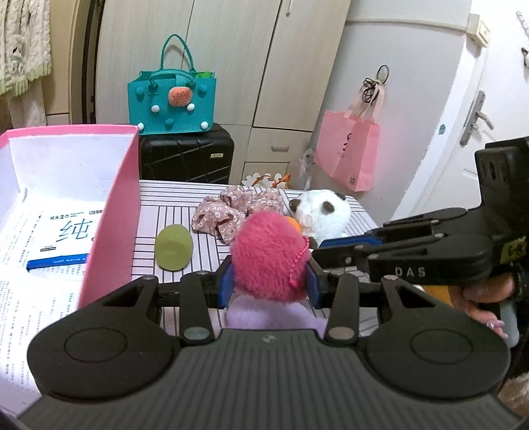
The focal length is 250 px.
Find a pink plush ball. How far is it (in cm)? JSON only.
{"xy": [267, 245], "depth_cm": 14.3}
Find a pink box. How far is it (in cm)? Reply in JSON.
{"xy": [91, 163], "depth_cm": 23.7}
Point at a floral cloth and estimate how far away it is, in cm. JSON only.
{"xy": [219, 215], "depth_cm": 27.2}
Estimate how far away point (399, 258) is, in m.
0.13
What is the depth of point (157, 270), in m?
0.23
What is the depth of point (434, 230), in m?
0.17
